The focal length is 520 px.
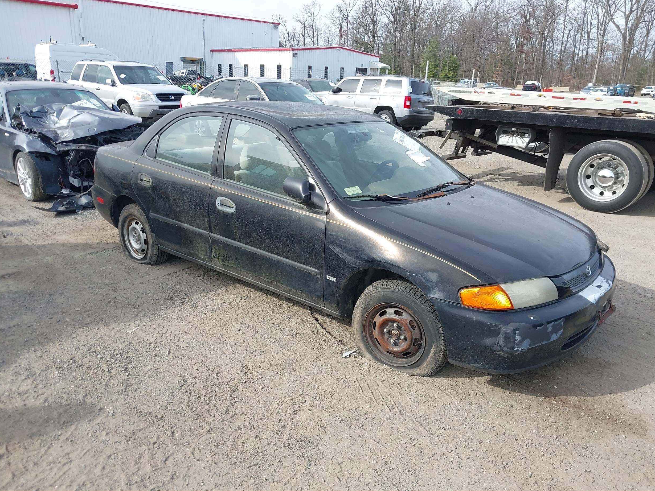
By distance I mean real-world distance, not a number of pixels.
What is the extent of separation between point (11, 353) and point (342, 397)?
232 cm

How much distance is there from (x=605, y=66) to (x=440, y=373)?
66996 mm

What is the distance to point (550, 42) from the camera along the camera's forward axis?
58.4 meters

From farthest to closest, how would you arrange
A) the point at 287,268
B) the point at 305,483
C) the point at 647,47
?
the point at 647,47 → the point at 287,268 → the point at 305,483

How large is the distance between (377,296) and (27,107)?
6.96 metres

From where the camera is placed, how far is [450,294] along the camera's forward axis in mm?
3056

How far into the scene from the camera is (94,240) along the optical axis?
6126 millimetres

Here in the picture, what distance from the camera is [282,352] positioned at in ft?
12.2

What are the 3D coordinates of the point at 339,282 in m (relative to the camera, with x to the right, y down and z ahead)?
(0.08, 0.26, 3.59)

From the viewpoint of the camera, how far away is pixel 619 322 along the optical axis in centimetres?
425

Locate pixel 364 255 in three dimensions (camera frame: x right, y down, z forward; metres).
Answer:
(0.24, 0.07, 3.40)

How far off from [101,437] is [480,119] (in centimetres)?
757

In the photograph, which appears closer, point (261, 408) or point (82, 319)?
point (261, 408)

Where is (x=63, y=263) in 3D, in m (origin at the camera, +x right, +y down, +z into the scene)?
(-2.70, 0.18, 5.39)

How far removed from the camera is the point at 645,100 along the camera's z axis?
28.9 ft

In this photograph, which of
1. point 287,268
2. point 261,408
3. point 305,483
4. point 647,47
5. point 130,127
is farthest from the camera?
point 647,47

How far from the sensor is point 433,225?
3.43 meters

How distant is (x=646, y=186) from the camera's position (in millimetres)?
7373

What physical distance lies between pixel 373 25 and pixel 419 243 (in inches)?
2805

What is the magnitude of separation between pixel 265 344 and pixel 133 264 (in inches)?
86.0

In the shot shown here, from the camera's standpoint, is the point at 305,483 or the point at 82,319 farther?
the point at 82,319

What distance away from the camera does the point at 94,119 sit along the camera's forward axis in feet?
24.7

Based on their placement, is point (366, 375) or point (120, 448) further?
point (366, 375)
